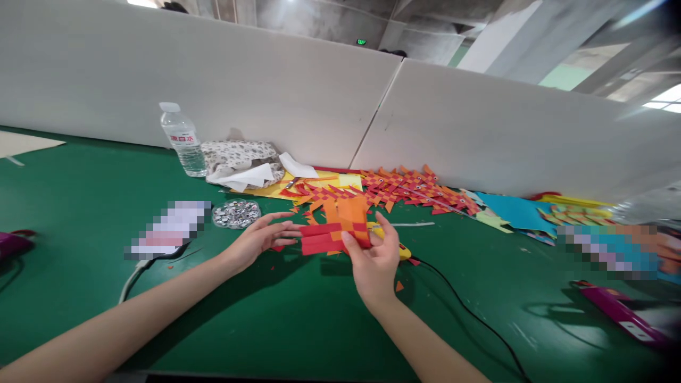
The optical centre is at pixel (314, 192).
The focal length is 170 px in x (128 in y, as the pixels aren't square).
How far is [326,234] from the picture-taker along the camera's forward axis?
0.258m

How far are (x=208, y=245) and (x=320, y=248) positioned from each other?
0.216 meters

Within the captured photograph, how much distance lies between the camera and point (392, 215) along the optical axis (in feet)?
1.489

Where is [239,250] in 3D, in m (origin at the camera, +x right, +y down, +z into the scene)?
(-0.100, 0.102, 0.220)

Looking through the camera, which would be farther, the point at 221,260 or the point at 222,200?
the point at 222,200

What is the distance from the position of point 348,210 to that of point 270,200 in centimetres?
25.3

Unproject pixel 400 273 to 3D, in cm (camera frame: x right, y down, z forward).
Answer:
(16.2, 20.3, 31.3)

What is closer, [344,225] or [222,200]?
[344,225]

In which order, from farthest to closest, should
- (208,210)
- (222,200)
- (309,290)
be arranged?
(222,200) → (208,210) → (309,290)

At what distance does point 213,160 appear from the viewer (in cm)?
42.8

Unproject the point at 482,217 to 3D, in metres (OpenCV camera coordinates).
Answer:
(0.527, 0.103, 0.520)

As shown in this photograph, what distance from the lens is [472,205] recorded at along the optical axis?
557 mm

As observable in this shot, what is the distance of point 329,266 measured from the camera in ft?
0.977

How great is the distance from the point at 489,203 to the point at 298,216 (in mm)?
699

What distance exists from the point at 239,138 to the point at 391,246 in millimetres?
555

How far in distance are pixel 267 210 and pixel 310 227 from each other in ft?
0.584

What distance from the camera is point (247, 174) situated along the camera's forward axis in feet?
1.445

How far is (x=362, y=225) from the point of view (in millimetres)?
237

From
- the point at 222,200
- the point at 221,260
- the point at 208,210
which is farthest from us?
the point at 222,200

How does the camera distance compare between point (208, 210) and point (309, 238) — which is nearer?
point (309, 238)

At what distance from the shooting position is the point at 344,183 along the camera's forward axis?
54.7 cm

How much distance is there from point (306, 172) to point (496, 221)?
2.058 ft

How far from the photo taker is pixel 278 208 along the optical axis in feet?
1.355
